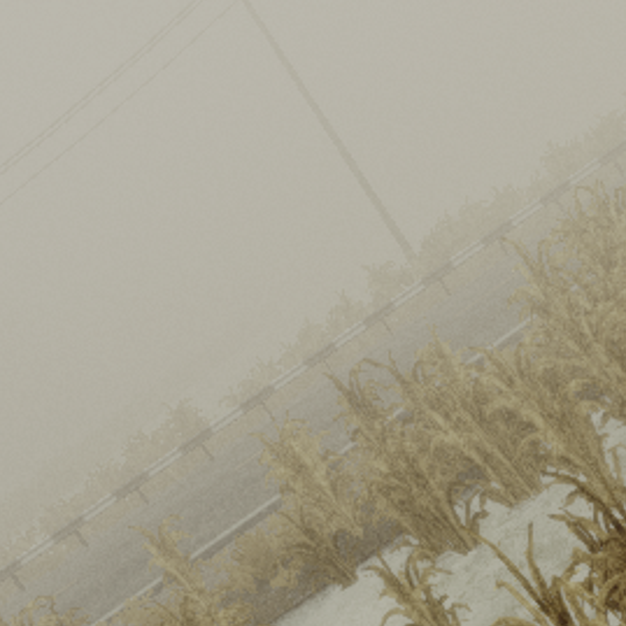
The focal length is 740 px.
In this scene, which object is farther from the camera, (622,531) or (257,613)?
(257,613)

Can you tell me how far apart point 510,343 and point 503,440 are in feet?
16.9

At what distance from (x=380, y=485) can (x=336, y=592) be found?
6.92ft

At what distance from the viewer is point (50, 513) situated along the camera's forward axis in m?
25.5

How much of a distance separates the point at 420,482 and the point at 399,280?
14.9 m

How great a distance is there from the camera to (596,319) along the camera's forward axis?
25.1 ft

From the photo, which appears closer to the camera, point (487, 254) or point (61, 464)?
point (487, 254)

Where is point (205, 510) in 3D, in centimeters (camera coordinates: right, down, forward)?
(-203, 392, 1467)

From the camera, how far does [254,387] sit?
952 inches

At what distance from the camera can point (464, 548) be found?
25.1 ft

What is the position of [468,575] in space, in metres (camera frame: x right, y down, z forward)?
(1.71, 2.85, 7.77)

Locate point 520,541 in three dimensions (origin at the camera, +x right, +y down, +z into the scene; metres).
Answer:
(2.24, 2.45, 7.67)

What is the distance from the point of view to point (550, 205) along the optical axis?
22.0 meters

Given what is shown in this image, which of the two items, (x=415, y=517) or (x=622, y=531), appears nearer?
(x=622, y=531)

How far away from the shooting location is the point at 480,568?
7676 millimetres

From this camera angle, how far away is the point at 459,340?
1431cm

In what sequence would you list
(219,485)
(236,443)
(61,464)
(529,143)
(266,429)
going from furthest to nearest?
(529,143)
(61,464)
(236,443)
(266,429)
(219,485)

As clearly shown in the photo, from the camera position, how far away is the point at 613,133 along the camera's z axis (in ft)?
71.8

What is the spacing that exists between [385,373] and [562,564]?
9019 millimetres

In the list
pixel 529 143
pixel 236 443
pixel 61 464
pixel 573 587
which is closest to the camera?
pixel 573 587
